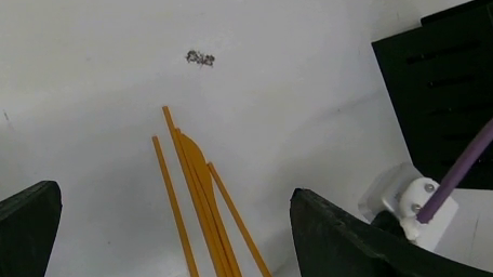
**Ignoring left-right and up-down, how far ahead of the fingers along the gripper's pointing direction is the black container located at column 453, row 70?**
Approximately 9.8 inches.

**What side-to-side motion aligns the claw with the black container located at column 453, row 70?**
Estimate: 10.6 inches right.

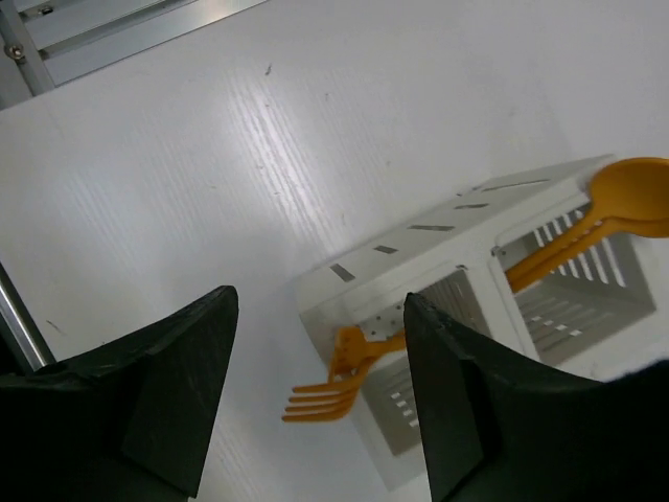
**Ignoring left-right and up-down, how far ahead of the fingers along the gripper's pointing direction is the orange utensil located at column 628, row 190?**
Approximately 3.0 inches.

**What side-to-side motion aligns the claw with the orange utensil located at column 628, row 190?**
Estimate: 6.2 inches right.

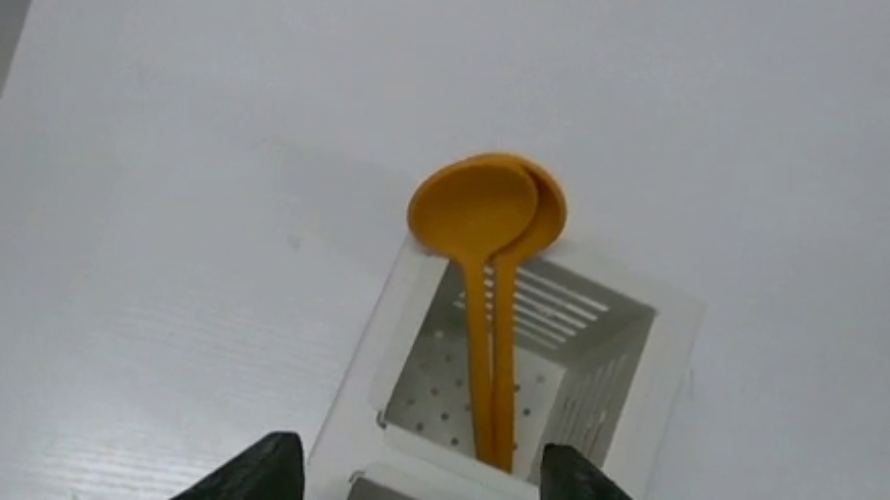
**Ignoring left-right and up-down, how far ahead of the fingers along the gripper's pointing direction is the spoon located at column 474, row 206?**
Approximately 4.6 inches.

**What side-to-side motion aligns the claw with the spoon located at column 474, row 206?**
Estimate: 0.5 inches right.

